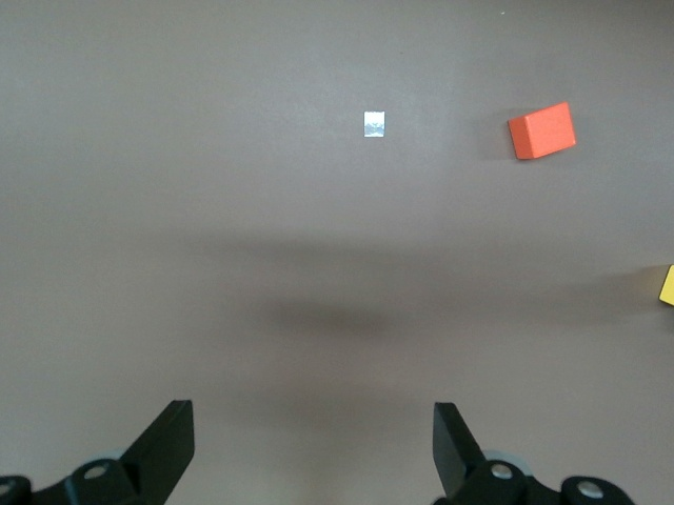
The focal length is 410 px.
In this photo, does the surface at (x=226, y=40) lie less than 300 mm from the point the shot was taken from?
no
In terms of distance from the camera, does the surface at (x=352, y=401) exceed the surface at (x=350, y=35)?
yes
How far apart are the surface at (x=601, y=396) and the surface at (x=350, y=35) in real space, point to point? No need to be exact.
590 mm
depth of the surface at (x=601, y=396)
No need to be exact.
574 mm
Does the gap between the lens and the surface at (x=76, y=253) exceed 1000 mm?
no
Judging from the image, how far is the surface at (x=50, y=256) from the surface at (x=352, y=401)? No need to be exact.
454 mm
